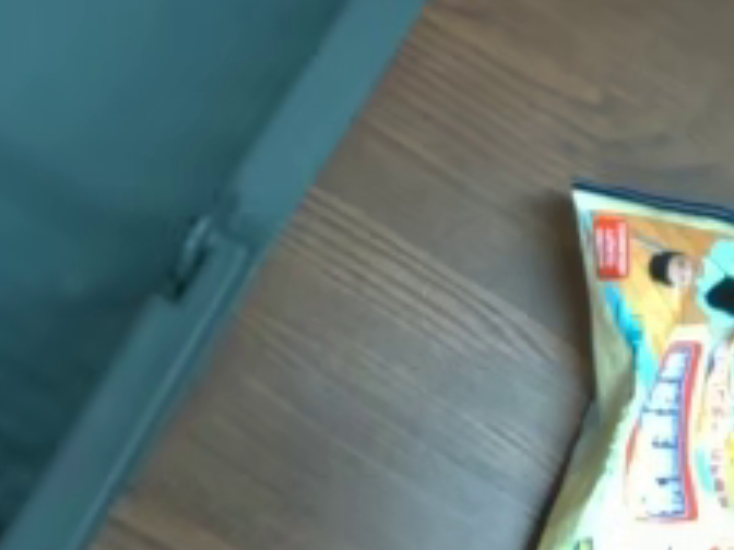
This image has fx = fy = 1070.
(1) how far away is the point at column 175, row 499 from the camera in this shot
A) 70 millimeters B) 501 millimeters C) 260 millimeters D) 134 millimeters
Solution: B
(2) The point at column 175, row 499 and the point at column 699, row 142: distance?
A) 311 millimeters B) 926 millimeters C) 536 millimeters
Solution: A
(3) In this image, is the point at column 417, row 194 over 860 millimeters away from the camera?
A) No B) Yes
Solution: A
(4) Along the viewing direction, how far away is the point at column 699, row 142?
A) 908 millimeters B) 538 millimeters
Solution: B
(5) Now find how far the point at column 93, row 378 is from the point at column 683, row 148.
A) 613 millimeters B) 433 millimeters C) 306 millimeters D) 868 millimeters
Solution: C
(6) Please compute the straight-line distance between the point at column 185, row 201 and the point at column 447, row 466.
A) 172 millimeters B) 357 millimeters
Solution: A
